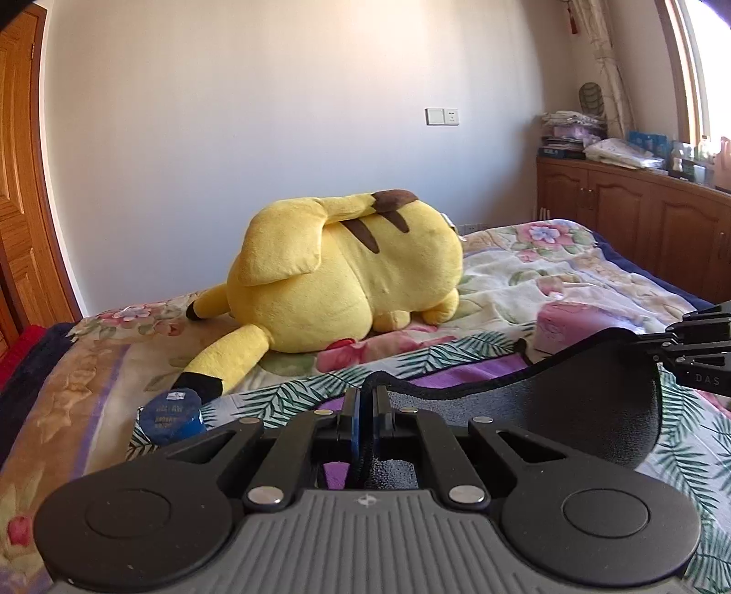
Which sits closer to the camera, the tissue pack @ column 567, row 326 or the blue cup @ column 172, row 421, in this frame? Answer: blue cup
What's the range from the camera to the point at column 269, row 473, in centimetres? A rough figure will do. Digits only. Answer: 7
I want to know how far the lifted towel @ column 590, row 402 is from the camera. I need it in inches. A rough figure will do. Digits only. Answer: 8
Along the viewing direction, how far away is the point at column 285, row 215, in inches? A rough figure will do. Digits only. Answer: 18
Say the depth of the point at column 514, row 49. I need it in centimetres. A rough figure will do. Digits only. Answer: 125
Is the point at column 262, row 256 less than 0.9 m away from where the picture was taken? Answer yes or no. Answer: Yes
